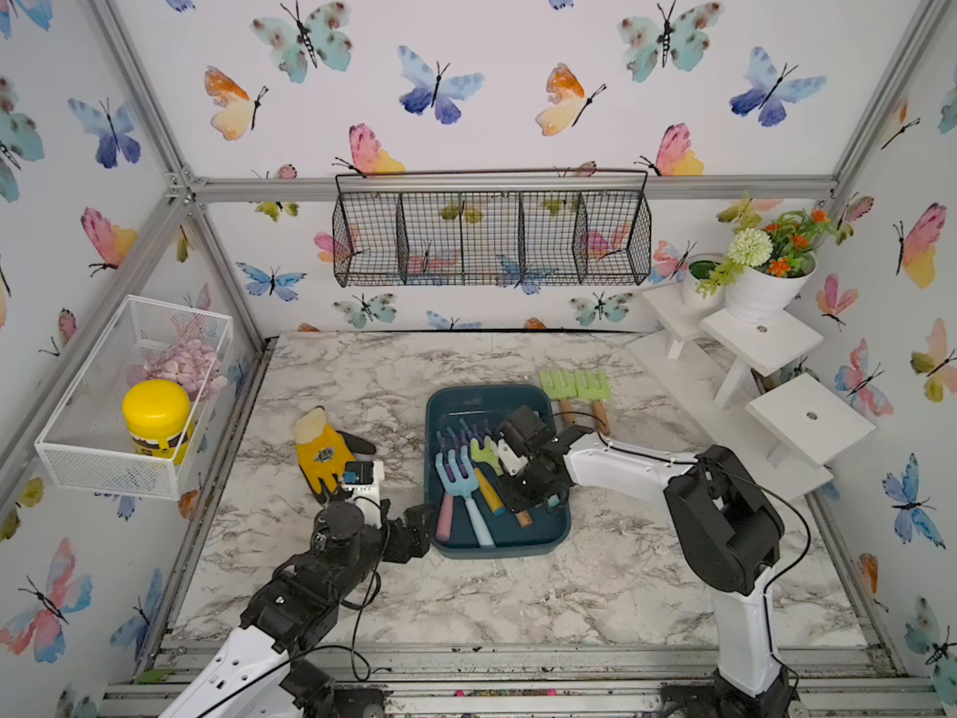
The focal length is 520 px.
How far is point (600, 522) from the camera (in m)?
0.953
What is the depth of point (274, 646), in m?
0.535
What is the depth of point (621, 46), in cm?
80.8
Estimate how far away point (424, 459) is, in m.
0.954
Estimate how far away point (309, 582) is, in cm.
60.3
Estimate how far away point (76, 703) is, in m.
0.720
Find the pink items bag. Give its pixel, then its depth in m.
(195, 365), 0.705 m
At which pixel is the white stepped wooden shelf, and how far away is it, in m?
(781, 433), 0.882 m
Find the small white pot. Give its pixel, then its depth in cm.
(695, 268), 104.3 cm
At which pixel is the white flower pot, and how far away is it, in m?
(759, 295), 0.894 m
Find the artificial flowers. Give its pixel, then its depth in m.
(786, 247), 0.843 m
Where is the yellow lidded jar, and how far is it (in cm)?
(157, 410), 64.5 cm
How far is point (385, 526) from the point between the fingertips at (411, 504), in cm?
10.7
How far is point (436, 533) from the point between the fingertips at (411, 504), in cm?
13.5
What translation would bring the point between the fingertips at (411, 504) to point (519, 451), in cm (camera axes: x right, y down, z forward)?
16.6, -8.2, 0.2
